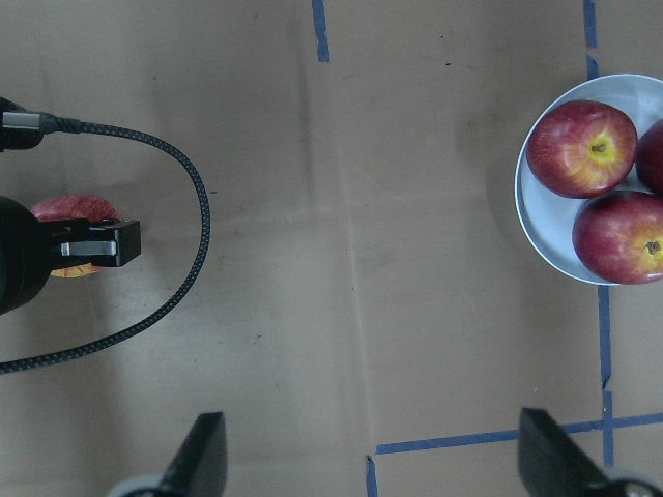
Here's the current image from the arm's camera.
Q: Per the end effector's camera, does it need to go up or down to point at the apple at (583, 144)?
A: up
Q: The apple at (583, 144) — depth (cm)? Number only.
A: 36.4
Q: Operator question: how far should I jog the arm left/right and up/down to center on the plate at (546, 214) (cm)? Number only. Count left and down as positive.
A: [-18.1, -6.3]
